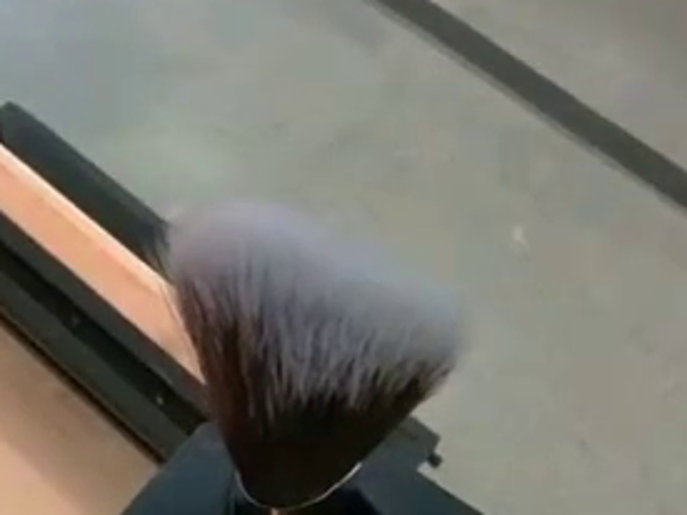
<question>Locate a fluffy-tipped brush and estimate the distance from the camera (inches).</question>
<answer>(x=298, y=371), 3.1 in</answer>
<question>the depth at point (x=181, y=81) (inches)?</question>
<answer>53.7 in</answer>
